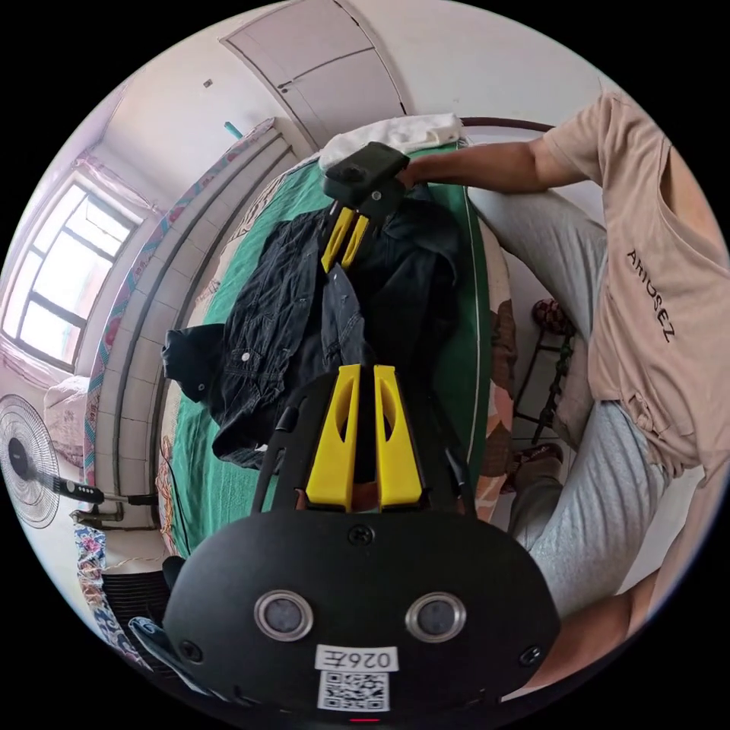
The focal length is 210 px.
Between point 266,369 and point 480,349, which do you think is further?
point 266,369

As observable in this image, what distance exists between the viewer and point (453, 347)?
12.38 inches

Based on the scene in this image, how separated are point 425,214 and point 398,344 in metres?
0.277

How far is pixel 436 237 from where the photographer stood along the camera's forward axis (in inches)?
12.78

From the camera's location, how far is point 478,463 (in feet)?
0.860

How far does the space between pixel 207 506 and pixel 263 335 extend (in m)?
0.544

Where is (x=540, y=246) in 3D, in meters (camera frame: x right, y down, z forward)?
(0.362, -0.266, 0.316)

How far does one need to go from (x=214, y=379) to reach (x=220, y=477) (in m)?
0.271

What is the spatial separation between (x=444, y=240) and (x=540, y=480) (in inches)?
23.15

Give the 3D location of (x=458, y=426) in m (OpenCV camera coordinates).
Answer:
(0.127, 0.076, 0.280)

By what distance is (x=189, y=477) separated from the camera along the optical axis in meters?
0.483

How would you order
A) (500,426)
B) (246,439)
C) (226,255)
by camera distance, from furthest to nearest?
(226,255)
(246,439)
(500,426)

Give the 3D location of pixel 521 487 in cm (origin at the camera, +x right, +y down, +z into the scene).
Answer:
(39.7, 29.7, 42.4)

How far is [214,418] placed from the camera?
465 mm

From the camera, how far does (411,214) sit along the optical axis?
35.0 cm

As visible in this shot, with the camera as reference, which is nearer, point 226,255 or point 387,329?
point 387,329

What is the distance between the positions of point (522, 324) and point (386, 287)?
0.711 m

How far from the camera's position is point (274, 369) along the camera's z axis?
0.440 meters

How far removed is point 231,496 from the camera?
41.7 cm

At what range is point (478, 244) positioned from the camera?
1.155ft

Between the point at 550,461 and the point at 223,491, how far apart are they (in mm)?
909

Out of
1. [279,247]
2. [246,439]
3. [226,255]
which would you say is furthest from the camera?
[226,255]
